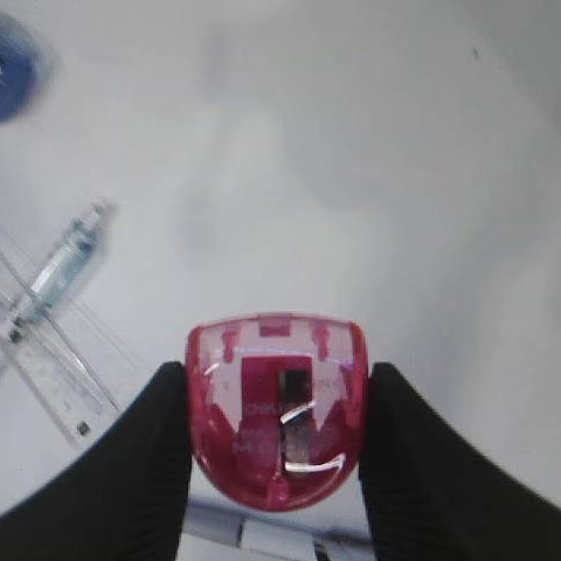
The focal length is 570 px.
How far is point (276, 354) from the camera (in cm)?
11.5
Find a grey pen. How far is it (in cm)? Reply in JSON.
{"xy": [78, 244], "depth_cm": 25.0}
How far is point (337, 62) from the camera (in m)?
0.22
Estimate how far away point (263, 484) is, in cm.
11.3
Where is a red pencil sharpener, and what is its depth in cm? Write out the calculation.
Position in the image: (278, 380)
Edge pixels: (276, 314), (276, 510)
Size in the image = 510 − 314 = 196 px
Real size ≈ 3.8 cm
Depth = focal length × real size ÷ size in the image = 570 × 3.8 ÷ 196 = 11.1 cm
